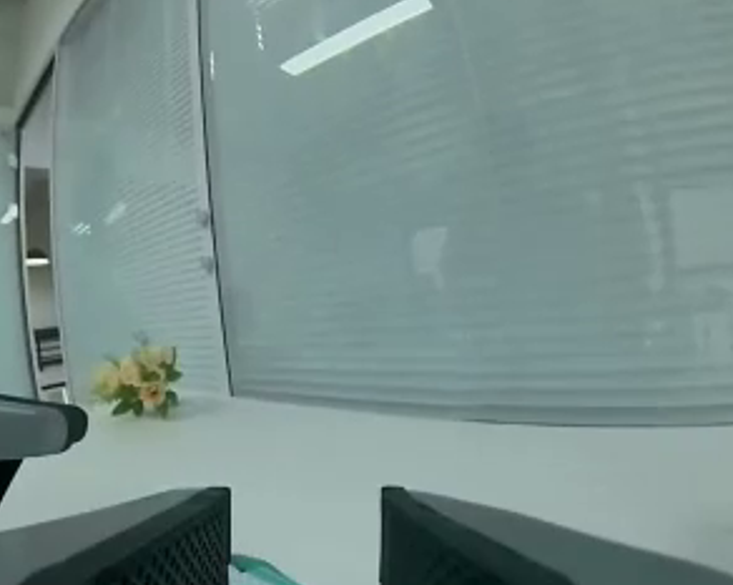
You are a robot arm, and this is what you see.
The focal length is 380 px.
1. How far is the spot at (11, 382) from where the picture was taken?
[A] 199.4 in
[B] 62.1 in
[C] 91.6 in
[D] 135.1 in
[B]
2. Tell me the distance from the viewpoint to the spot at (269, 453).
[A] 31.5 in
[B] 17.4 in
[B]
3. Of the spot at (287, 468) and the spot at (350, 229), is the latter farther from the camera?
[A] Yes
[B] No
[A]
4. Estimate the camera's range to the spot at (239, 56).
[A] 81.2 in
[B] 26.8 in
[C] 46.6 in
[B]
5. Given 6.7 in, is the spot at (631, 352) nearer the camera than that?
[A] Yes
[B] No
[B]
6. From where this photo was taken, how far away is the spot at (322, 475)?
[A] 14.9 in
[B] 33.5 in
[C] 22.3 in
[D] 9.9 in
[A]
7. How far is the spot at (631, 352) located from the spot at (11, 382)?
[A] 1092.2 in
[B] 104.5 in
[C] 228.4 in
[D] 499.5 in
[B]
8. What distance is there between the spot at (239, 56) and the spot at (287, 468)?
[A] 30.1 in
[B] 19.2 in
[C] 12.3 in
[D] 47.0 in
[A]
